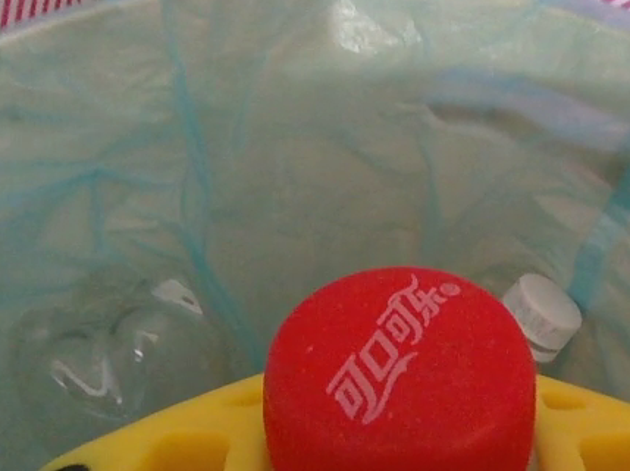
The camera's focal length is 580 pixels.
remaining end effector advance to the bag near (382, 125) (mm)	128
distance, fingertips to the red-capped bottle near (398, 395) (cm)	3.8
